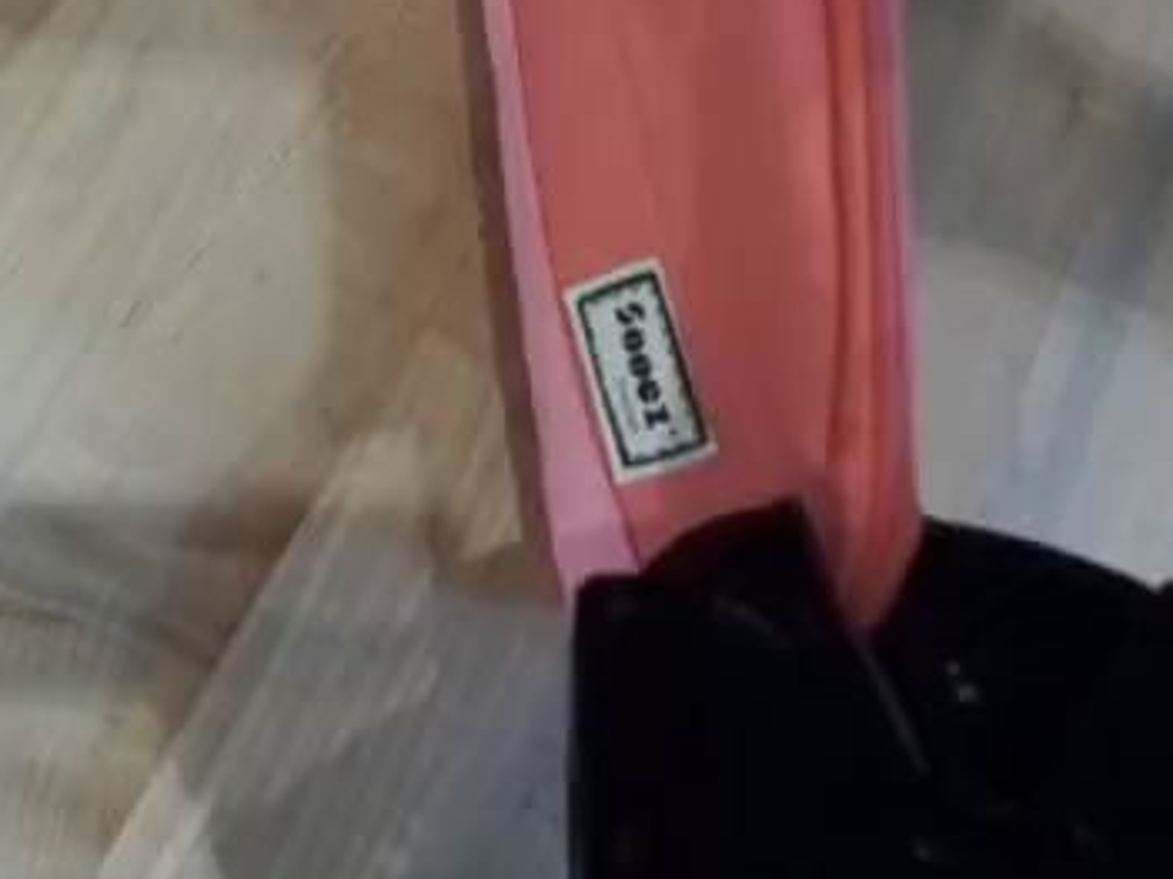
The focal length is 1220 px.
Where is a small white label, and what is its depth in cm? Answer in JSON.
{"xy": [660, 439], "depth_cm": 20.2}
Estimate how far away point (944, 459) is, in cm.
29.0
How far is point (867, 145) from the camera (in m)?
0.186
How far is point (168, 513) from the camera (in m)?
0.225
